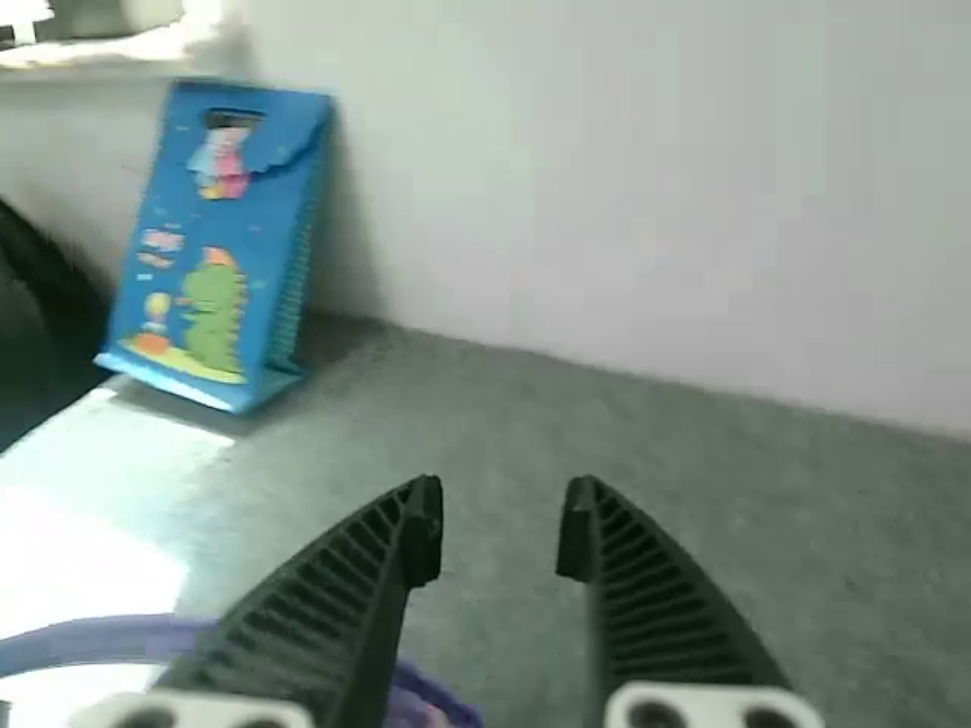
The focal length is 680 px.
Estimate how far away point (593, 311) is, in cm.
54.3
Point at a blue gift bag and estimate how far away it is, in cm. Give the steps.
Location: (219, 243)
Edges: (189, 400), (273, 89)
Span in the image = sqrt((273 - 189)^2 + (400 - 89)^2) = 322 px
Real span ≈ 26.8 cm
Depth = focal length * real span / span in the image = 680 * 26.8 / 322 = 56.6 cm
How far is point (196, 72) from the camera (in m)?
0.565
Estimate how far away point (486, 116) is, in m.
0.495
